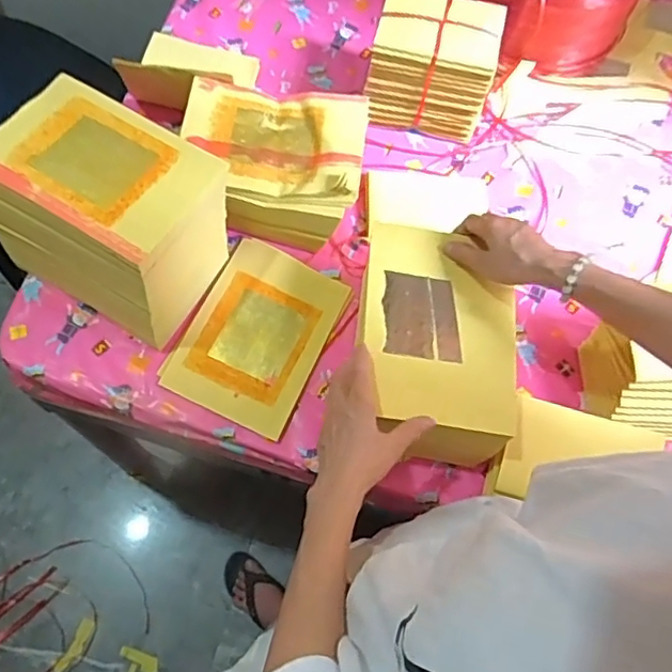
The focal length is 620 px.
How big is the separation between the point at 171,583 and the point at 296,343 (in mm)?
836

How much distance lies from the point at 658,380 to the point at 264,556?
95.5 centimetres

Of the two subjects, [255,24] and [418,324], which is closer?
[418,324]

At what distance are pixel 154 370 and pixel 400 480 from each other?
323 mm

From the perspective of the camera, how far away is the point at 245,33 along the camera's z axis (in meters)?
0.971

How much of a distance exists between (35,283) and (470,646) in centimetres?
70.5

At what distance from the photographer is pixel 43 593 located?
1.251 metres

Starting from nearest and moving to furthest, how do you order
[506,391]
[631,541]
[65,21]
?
[631,541], [506,391], [65,21]

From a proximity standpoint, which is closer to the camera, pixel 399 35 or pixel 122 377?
pixel 122 377

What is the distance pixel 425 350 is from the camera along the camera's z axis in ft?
2.167

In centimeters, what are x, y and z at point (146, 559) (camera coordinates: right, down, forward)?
(-42.8, 50.4, 131.9)

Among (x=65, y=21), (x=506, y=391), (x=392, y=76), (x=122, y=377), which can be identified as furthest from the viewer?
(x=65, y=21)

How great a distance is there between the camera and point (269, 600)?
1270 mm

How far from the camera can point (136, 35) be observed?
6.276ft

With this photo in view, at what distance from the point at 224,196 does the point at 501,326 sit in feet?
1.167

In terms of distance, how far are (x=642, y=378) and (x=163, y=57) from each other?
790 millimetres

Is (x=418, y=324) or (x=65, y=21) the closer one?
(x=418, y=324)

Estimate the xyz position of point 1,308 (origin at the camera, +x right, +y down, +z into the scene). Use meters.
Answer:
(-0.833, -0.067, 1.452)

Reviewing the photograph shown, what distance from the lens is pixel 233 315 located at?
0.771 meters

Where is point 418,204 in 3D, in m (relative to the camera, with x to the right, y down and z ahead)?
(0.108, -0.179, 0.887)

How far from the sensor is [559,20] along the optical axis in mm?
922

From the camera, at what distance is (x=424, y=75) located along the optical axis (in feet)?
2.780

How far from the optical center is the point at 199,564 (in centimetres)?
133.2
